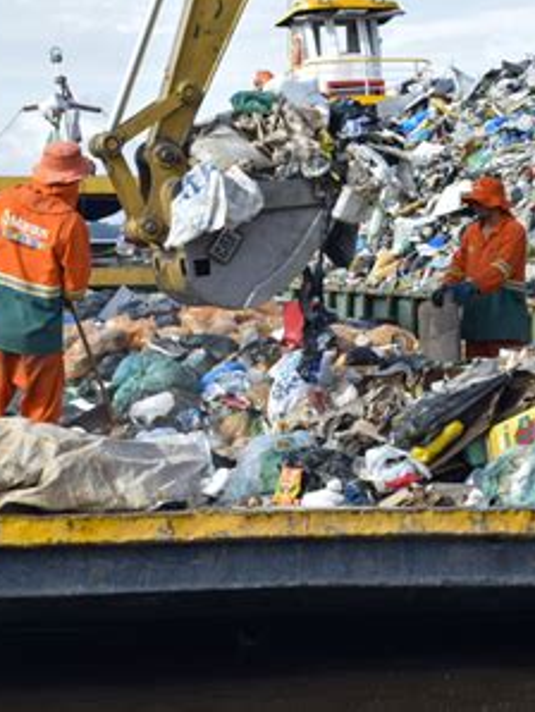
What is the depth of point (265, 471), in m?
7.422
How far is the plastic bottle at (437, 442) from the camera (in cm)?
766.0
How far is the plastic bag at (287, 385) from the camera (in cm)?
880.5
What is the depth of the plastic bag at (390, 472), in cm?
742.6
